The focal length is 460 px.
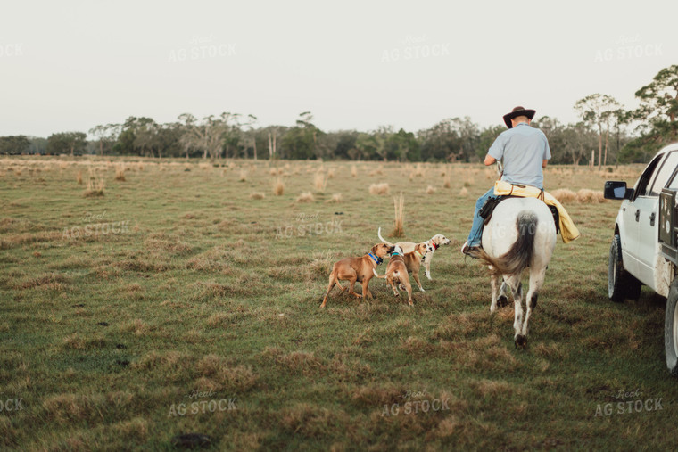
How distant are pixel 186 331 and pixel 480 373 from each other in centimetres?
360

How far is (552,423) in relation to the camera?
3.69 metres

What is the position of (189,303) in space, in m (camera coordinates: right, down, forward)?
(-2.26, 1.17, 7.00)

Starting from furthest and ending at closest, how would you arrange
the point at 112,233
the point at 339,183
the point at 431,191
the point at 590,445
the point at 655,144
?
1. the point at 655,144
2. the point at 339,183
3. the point at 431,191
4. the point at 112,233
5. the point at 590,445

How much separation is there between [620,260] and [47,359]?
7.47m

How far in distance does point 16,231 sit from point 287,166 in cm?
3117

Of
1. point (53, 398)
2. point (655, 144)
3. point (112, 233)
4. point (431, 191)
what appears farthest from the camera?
point (655, 144)

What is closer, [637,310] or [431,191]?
[637,310]

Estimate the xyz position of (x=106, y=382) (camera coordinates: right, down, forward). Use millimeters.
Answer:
(-2250, 1520, 4477)

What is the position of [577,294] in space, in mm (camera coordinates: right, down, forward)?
(3795, 1092, 7352)

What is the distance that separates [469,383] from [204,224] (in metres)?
11.4

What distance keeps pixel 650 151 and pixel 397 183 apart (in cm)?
1998

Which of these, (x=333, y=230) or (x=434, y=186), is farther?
(x=434, y=186)

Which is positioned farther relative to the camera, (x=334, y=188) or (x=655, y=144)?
(x=655, y=144)

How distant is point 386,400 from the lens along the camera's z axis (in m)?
3.99

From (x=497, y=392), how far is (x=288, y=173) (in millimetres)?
30623

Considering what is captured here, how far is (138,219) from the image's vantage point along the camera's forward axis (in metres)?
14.8

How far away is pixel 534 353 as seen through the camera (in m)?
5.07

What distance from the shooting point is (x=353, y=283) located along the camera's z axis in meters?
7.06

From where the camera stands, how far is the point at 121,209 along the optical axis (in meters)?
16.5

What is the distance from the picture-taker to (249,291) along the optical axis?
299 inches

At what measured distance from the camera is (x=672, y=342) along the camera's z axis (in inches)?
171

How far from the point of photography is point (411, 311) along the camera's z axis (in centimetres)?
661
